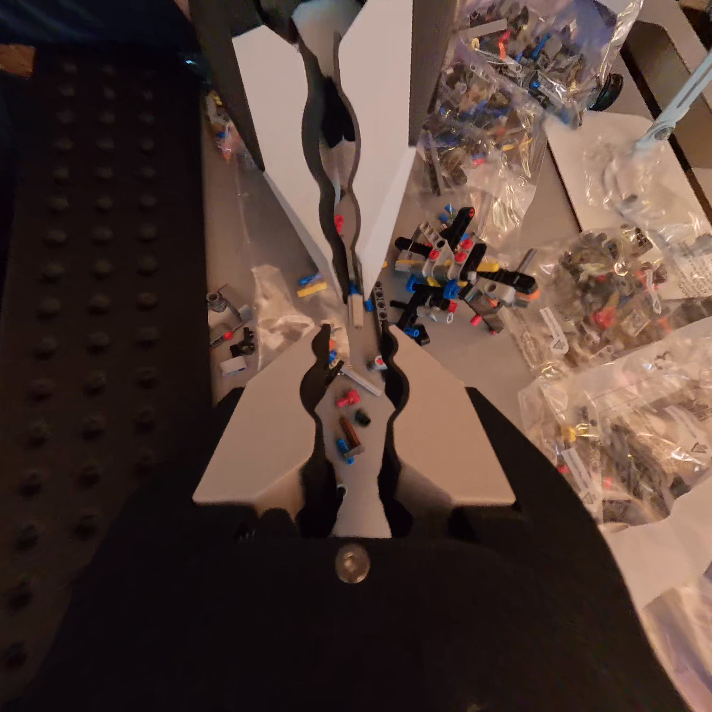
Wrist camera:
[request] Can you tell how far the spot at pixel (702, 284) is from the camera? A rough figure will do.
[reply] roughly 10 inches
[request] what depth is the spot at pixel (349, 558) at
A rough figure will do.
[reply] roughly 2 inches
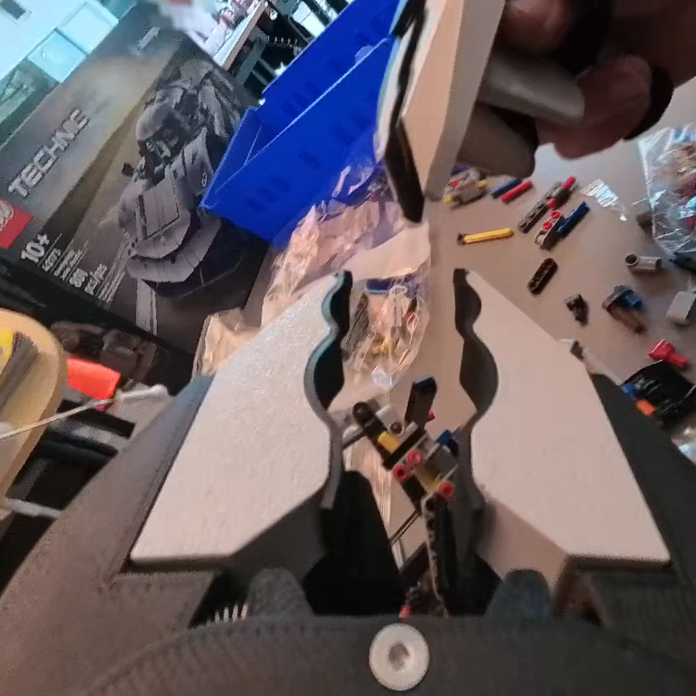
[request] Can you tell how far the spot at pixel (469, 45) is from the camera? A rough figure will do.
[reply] roughly 5 inches
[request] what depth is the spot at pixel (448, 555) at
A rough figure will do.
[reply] roughly 7 inches
